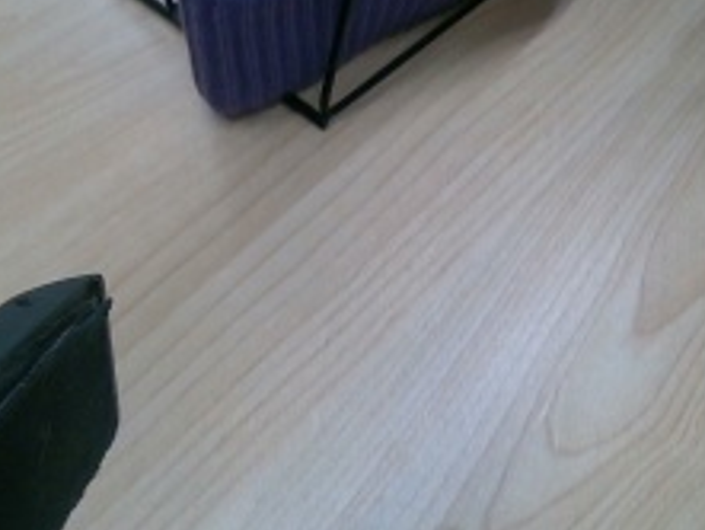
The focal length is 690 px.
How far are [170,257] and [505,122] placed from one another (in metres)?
0.123

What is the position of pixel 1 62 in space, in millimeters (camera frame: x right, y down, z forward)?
(-146, -84, 286)

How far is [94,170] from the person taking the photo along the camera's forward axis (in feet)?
0.812

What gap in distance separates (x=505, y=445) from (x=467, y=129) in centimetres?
11.2

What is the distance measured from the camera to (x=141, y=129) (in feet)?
0.841

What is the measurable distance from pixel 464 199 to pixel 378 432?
82 millimetres

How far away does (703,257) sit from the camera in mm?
205

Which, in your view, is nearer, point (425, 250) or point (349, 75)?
point (425, 250)

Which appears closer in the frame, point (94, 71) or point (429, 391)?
point (429, 391)

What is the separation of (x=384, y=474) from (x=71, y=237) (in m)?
0.132

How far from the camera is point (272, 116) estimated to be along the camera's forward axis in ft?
0.832

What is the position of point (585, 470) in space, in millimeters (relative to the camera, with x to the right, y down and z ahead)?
(59, 52, 175)

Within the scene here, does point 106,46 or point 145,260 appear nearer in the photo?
point 145,260

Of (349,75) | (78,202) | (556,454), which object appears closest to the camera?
(556,454)

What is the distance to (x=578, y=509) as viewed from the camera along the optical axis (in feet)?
0.558

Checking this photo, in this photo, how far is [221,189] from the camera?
0.237m

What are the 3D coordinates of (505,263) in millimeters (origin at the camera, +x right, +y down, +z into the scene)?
(46, -1, 210)

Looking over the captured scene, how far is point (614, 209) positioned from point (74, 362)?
0.588ft

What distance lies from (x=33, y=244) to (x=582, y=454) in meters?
0.184

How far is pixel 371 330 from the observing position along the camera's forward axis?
0.203m

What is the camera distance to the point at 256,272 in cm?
21.7

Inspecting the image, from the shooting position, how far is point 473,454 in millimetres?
180

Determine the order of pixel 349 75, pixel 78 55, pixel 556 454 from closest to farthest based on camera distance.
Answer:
pixel 556 454 → pixel 349 75 → pixel 78 55
